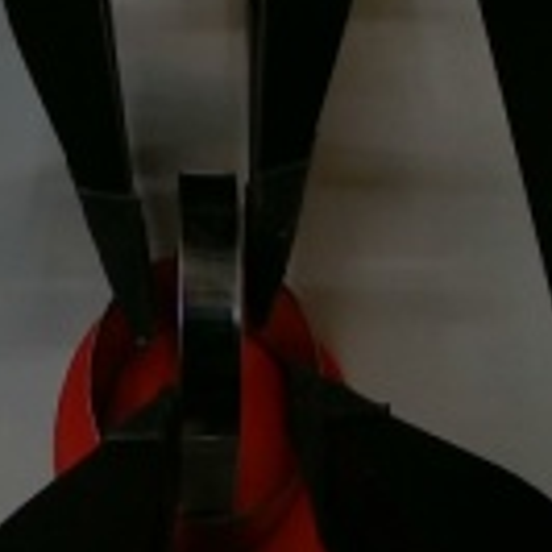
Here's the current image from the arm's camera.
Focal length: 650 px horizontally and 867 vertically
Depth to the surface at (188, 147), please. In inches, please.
8.3

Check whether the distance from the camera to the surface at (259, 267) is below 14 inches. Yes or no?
yes

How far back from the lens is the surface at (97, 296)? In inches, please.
7.2

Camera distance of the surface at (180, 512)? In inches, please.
5.3

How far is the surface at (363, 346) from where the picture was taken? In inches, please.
7.4

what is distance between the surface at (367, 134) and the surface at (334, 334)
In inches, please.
2.3

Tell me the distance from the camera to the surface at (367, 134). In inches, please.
8.7

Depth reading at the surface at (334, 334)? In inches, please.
7.4

